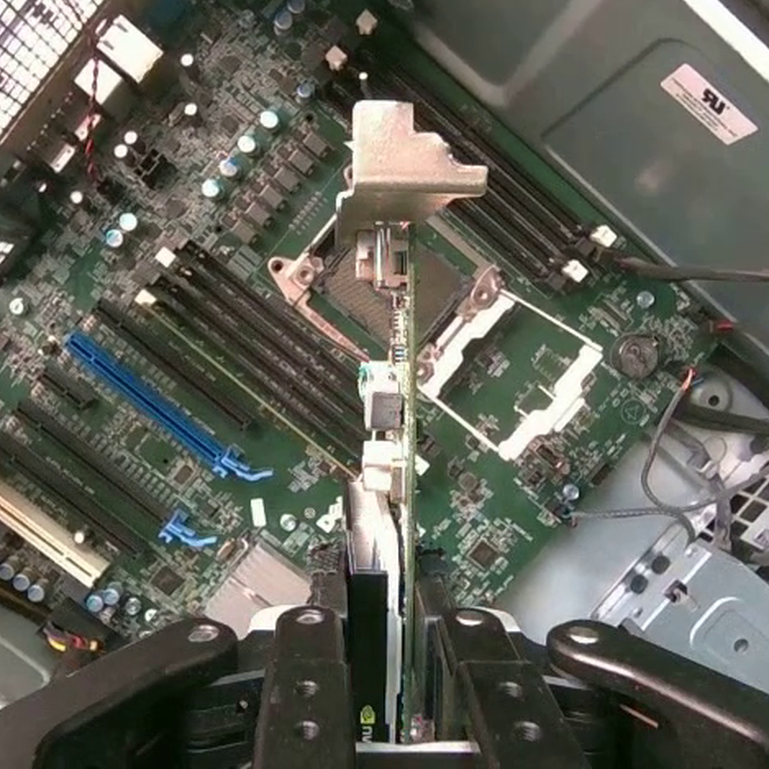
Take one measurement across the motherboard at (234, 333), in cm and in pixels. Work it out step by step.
True span ≈ 28.3 cm
Edges: (66, 196), (520, 568)
Span in pixels = √((520 - 66)² + (568 - 196)²) = 587 px
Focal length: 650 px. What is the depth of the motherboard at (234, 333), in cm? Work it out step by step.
Depth = focal length · true span / span in pixels = 650 · 28.3 / 587 = 31.3 cm
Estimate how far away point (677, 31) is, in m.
0.184
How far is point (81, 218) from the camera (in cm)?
30.1
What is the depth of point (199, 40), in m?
0.294
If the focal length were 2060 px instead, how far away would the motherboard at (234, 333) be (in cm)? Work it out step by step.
Depth = focal length · true span / span in pixels = 2060 · 28.3 / 587 = 99.3 cm
